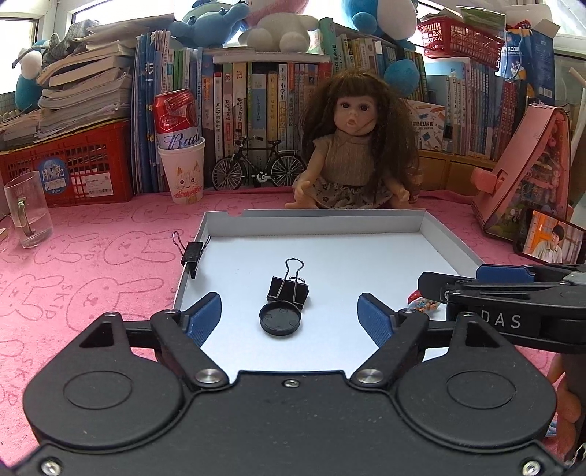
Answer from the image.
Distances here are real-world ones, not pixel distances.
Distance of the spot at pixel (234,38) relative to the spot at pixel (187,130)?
254 mm
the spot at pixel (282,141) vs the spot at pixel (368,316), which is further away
The spot at pixel (282,141) is further away.
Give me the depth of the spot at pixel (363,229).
Maybe 353 mm.
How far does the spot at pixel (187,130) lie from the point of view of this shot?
Around 364 mm.
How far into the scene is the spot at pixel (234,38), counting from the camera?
It's roughly 444 mm from the lens.
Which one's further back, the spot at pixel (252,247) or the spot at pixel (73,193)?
It's the spot at pixel (73,193).
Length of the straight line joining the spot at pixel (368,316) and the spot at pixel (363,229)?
~243 mm
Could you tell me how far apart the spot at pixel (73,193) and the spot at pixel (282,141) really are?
Best guess: 430 mm.
